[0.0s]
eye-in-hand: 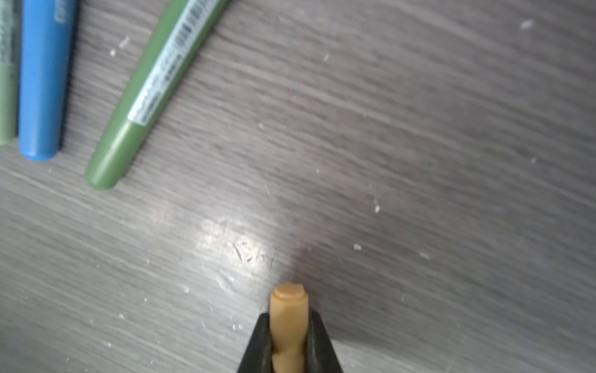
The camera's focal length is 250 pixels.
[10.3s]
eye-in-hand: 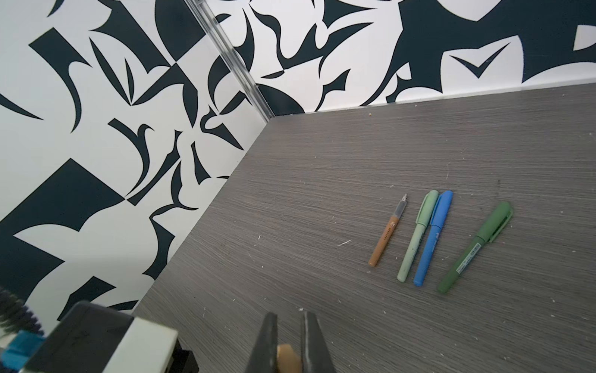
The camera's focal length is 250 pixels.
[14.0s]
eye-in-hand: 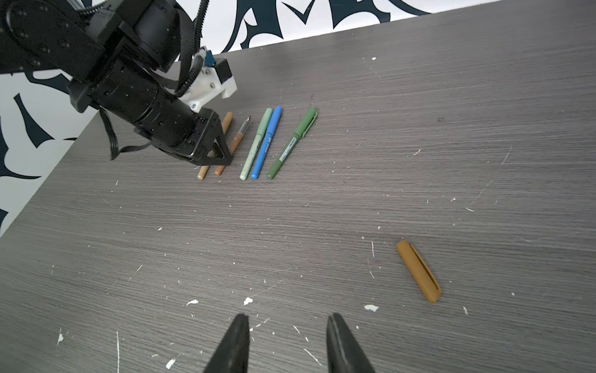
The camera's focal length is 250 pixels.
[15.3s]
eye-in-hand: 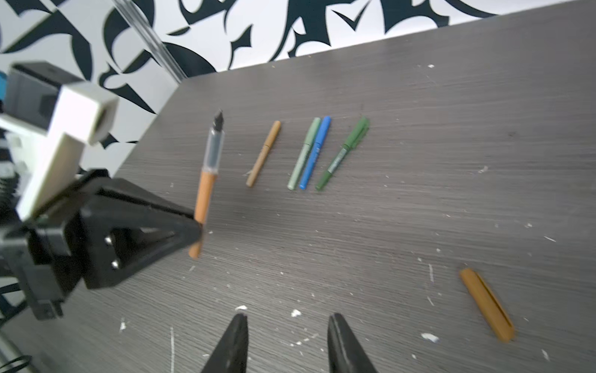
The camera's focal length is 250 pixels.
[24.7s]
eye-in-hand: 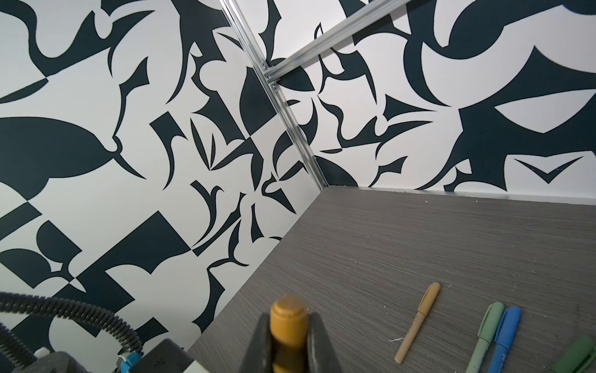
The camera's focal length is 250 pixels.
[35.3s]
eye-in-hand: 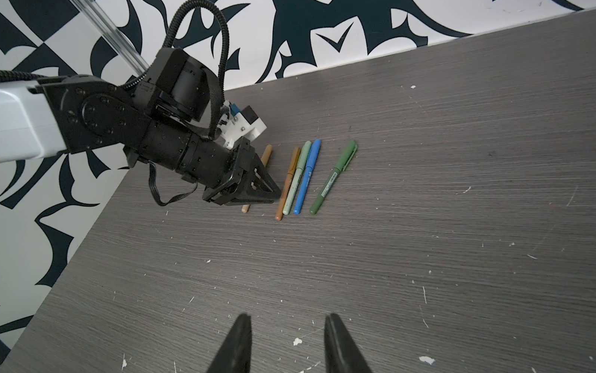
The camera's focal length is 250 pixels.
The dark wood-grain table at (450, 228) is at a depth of 308 mm.
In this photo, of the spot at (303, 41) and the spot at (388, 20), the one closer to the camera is the spot at (388, 20).
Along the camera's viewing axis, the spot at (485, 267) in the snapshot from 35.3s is 275 mm out.
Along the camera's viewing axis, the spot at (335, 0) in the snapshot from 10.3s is 505 mm out.
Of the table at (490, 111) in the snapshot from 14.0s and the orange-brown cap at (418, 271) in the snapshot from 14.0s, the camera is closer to the orange-brown cap.
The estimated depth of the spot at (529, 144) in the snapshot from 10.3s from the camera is 369 mm.
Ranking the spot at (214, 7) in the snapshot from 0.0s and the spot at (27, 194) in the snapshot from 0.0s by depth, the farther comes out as the spot at (27, 194) in the snapshot from 0.0s.
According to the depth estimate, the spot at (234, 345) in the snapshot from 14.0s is 75 mm from the camera.
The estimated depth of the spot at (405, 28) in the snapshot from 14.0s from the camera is 481 mm.
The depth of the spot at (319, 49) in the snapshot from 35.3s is 595 mm.
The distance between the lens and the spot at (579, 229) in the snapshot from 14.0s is 245 mm.
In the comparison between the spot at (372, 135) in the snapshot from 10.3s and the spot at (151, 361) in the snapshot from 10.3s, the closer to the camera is the spot at (151, 361) in the snapshot from 10.3s.
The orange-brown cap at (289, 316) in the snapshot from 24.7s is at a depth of 79 mm.
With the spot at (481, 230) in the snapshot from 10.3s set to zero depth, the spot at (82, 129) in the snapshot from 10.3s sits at 204 mm.
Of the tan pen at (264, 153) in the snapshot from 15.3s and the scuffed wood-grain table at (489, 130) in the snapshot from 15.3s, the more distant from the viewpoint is the tan pen.
